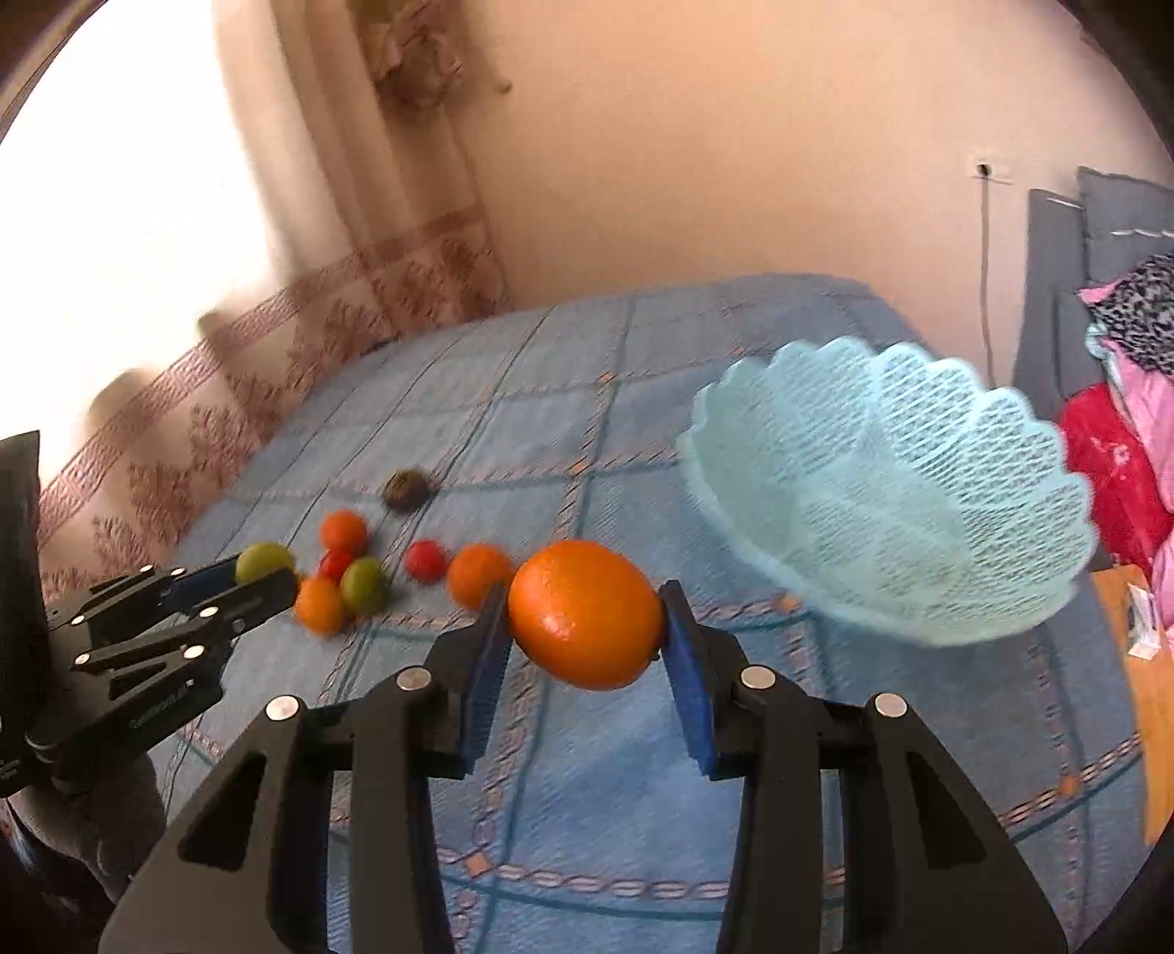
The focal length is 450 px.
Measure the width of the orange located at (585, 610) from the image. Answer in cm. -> 3.9 cm
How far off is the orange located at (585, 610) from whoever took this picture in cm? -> 10.1 cm
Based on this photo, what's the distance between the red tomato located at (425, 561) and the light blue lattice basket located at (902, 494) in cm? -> 28.7 cm
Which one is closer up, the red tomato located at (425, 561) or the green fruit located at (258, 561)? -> the green fruit
